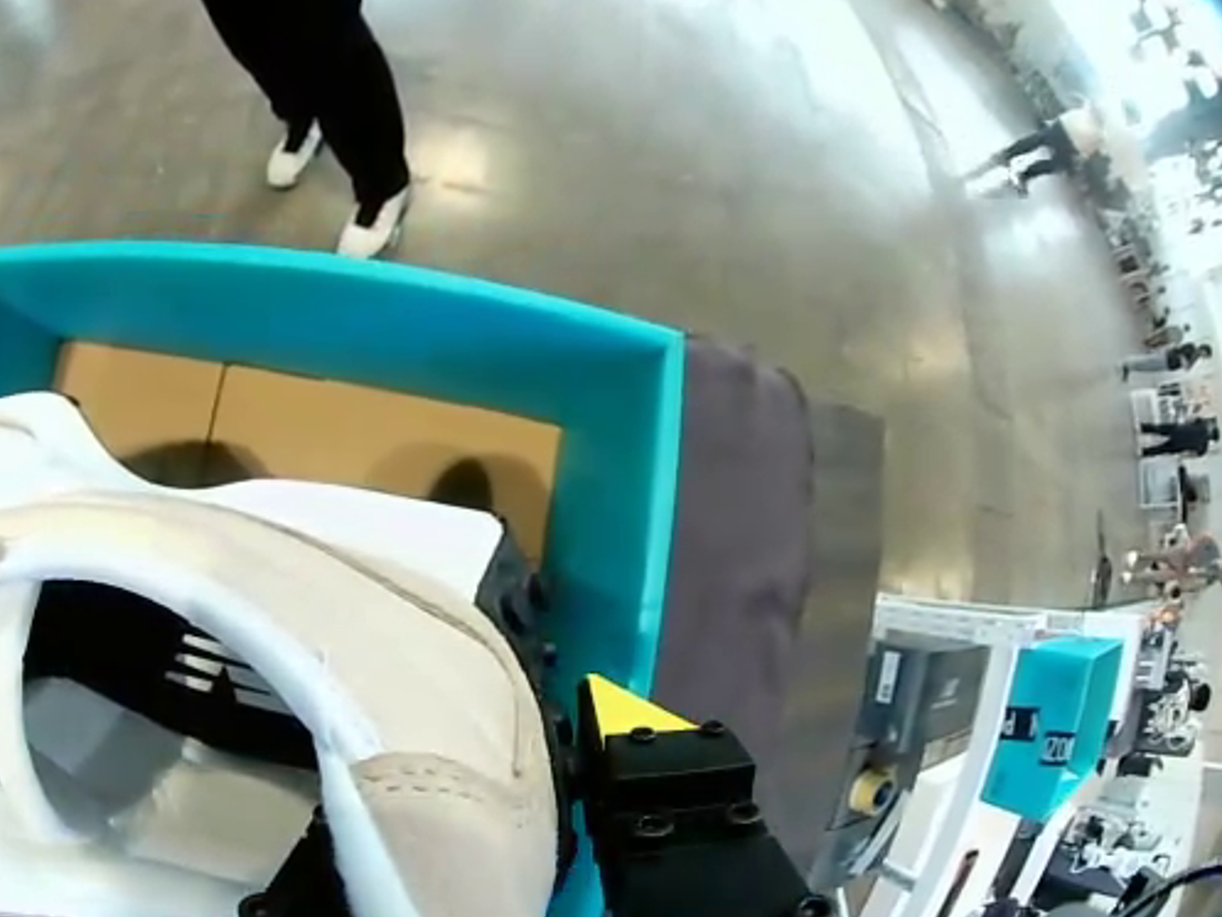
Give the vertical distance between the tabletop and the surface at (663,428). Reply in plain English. Its height is 13 centimetres.
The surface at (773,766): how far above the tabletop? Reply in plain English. Its height is 0 centimetres.
